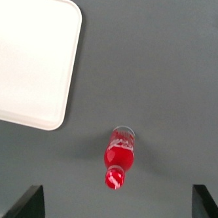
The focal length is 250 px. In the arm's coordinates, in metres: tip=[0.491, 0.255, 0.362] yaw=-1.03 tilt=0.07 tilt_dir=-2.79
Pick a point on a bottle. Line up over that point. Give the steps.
Bottle: pixel (118, 156)
Going straight down, the gripper lands at: (129, 93)
Error right in the image ≈ -0.018 m
Error up in the image ≈ -0.084 m
Image right, in the arm's axes = (cos(yaw), sin(yaw)) = (cos(-1.03), sin(-1.03)) = (0.515, -0.857)
Image up, in the arm's axes = (-sin(yaw), cos(yaw)) = (0.857, 0.515)
Move = error right × image right + error up × image up = -0.018 × (0.515, -0.857) + (-0.084) × (0.857, 0.515) = (-0.081, -0.028) m
New position = tip + move = (0.491, 0.255) + (-0.081, -0.028) = (0.410, 0.227) m
Length of the move = √((-0.081)² + (-0.028)²) = 0.086 m
Lined up before the move (within 0.02 m)? 0.086 ≥ 0.02, so no
